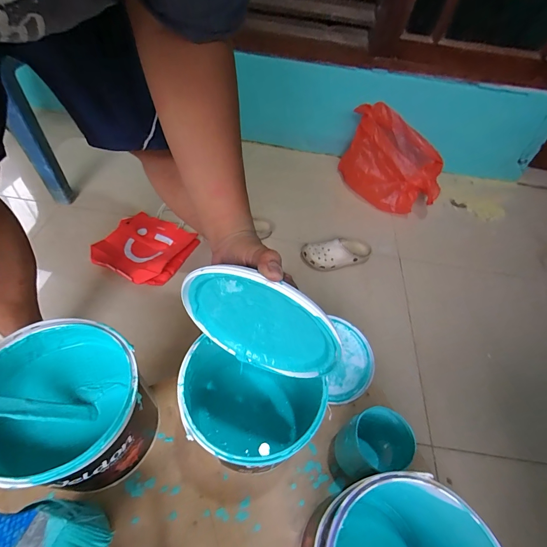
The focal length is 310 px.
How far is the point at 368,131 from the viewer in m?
1.101

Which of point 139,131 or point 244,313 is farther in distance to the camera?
point 139,131

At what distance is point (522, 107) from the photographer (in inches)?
41.77

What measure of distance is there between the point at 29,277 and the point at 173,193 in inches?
12.54

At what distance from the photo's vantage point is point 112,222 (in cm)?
107.4

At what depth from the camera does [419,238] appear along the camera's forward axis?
3.771 ft

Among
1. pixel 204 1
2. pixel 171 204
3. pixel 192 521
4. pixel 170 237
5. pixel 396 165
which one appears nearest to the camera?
pixel 204 1

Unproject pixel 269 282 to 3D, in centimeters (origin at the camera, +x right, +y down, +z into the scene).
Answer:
(-0.4, 0.8, 25.8)

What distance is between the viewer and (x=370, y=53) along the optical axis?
1050 mm

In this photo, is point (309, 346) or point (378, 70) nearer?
point (309, 346)

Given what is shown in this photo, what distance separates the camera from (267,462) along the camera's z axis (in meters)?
0.332

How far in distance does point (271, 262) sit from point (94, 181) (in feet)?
3.524

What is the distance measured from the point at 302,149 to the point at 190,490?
1.266 meters

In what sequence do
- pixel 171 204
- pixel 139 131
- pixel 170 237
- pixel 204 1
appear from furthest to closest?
pixel 170 237, pixel 171 204, pixel 139 131, pixel 204 1

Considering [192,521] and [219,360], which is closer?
[192,521]

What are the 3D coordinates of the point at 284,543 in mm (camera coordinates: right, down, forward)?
(14, 375, 420)

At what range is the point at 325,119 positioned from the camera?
1243 mm

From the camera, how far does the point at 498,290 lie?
1014 millimetres

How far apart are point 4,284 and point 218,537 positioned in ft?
1.740

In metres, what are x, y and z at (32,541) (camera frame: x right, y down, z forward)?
(-0.244, 0.271, 0.304)

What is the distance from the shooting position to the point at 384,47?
103.5cm

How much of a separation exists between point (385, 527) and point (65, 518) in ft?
1.371

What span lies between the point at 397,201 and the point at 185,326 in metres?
0.836
